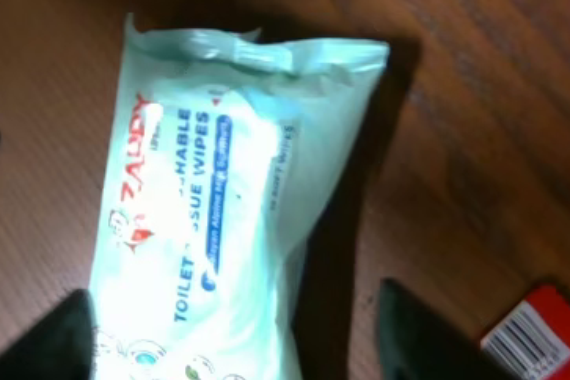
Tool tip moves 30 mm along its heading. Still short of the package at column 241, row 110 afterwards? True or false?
true
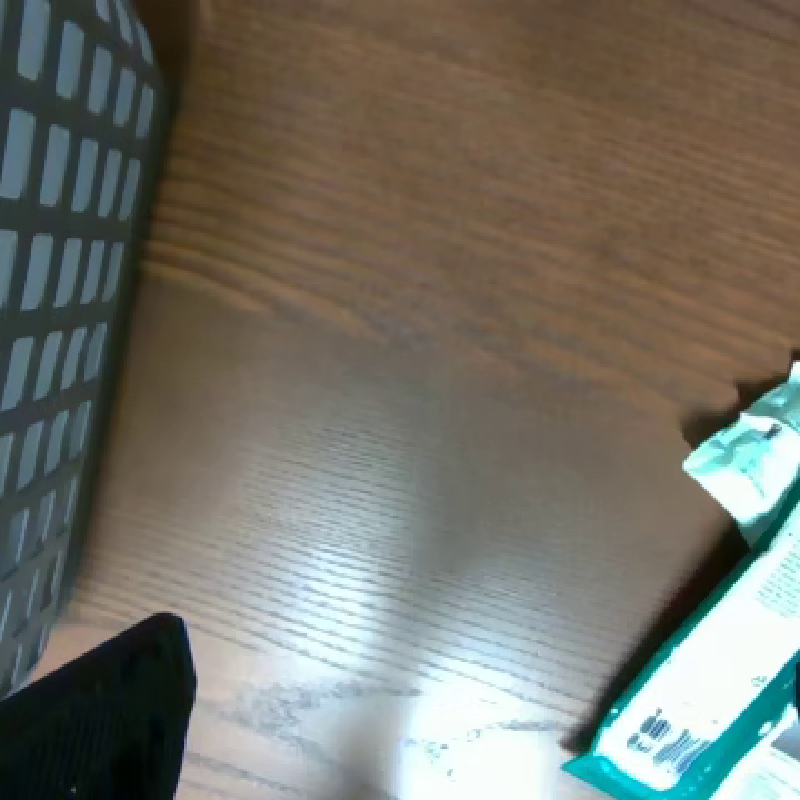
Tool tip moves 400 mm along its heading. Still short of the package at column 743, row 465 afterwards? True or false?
false
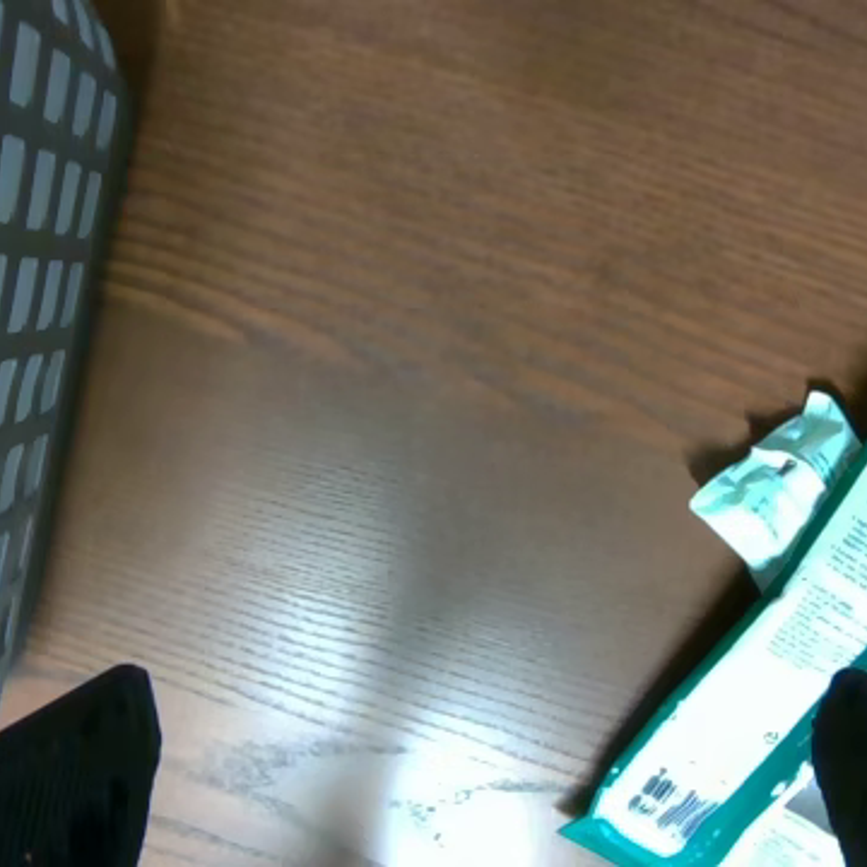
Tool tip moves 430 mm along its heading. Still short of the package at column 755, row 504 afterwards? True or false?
false
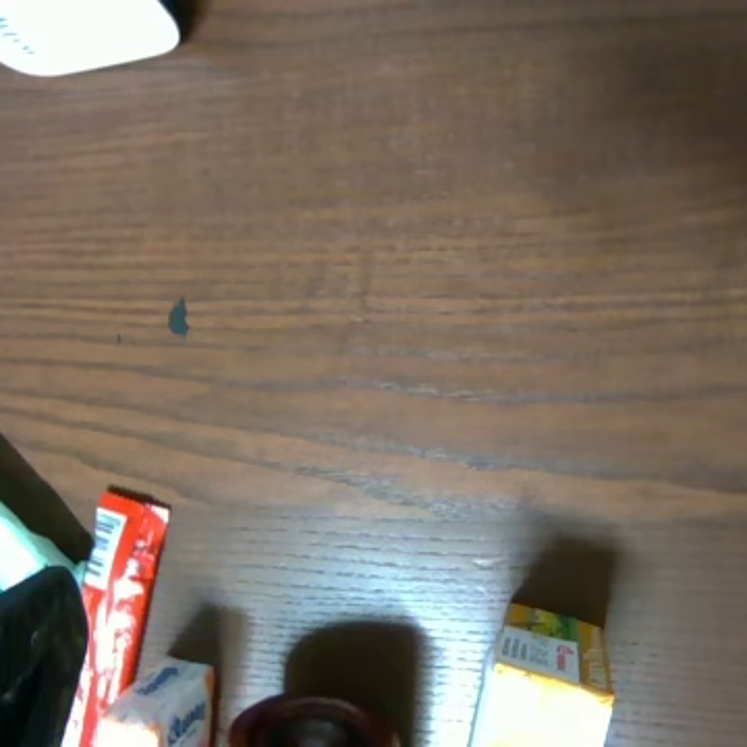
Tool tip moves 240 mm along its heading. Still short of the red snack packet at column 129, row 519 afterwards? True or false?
false
